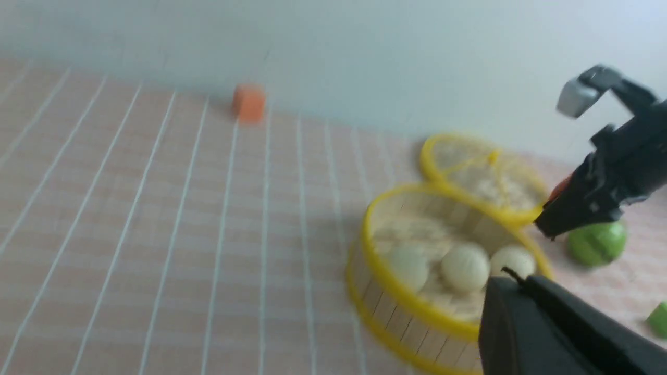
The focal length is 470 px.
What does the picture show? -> A blurry view of a striped surface with a yellow-rimmed steamer-like basket holding pale round items, its lid-like piece behind it, a few green and orange objects, and dark gripper parts at the right.
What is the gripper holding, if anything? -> The gripper doesn't appear to be holding anything.
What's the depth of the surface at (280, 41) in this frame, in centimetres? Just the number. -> 70.0
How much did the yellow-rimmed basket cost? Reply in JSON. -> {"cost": null, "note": "can't tell from the photo"}
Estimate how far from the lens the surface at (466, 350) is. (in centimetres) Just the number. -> 42.0
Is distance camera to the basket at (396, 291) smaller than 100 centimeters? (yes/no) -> Yes
